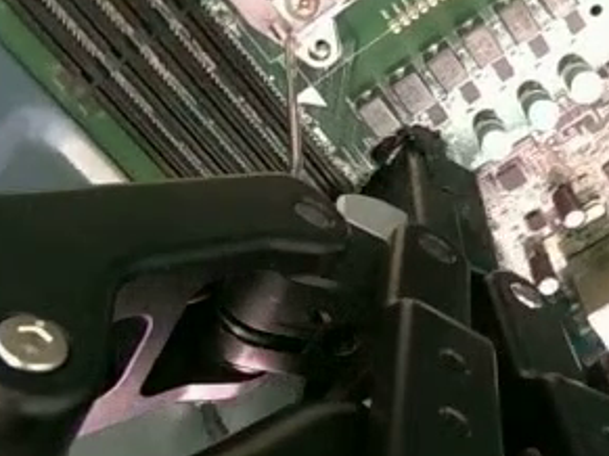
Under 4 centimeters from the camera, the spot at pixel [40, 206]?
a. No b. Yes
Answer:
a
Can you tell me whether the spot at pixel [241, 55] or the spot at pixel [302, 201] is closer to the camera?
a. the spot at pixel [241, 55] b. the spot at pixel [302, 201]
Answer:
b
Range to the spot at pixel [296, 103]?
a. 12 centimeters b. 21 centimeters c. 37 centimeters
Answer:
b
What's the camera depth reading for the spot at pixel [285, 42]?
a. 21 centimeters b. 32 centimeters
Answer:
a
